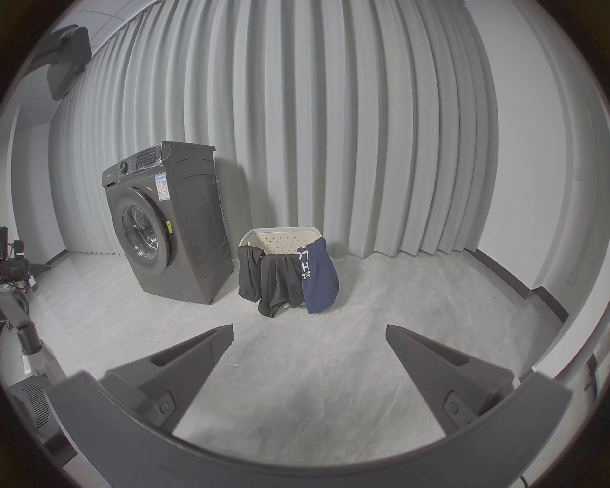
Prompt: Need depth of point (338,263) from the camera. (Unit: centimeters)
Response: 122.2 centimeters or so.

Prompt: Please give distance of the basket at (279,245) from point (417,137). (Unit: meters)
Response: Just about 1.199 meters.

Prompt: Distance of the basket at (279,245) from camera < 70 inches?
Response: yes

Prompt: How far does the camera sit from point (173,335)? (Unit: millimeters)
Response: About 619 millimeters from the camera.

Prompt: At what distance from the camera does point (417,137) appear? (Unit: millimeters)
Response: The camera is 888 millimeters from point (417,137).

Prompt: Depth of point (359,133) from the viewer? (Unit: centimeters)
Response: 92.1 centimeters from the camera.

